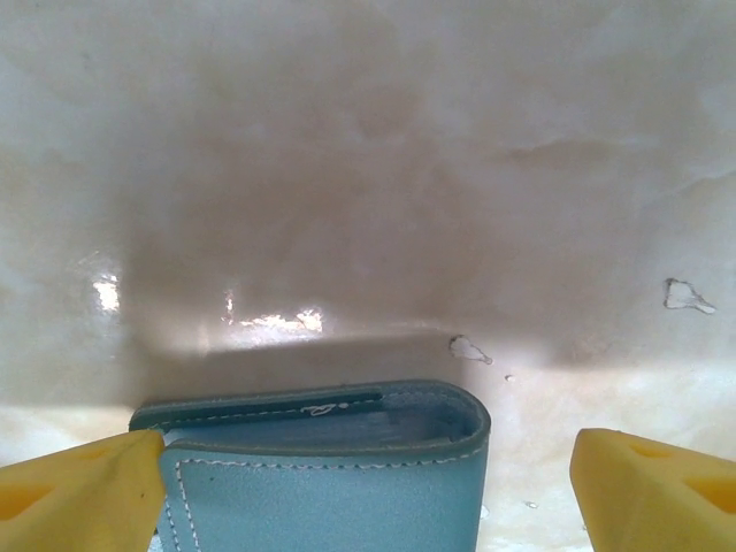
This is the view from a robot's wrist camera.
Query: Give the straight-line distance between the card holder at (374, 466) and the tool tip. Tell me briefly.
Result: The distance from the fingertips to the card holder at (374, 466) is 0.004 m.
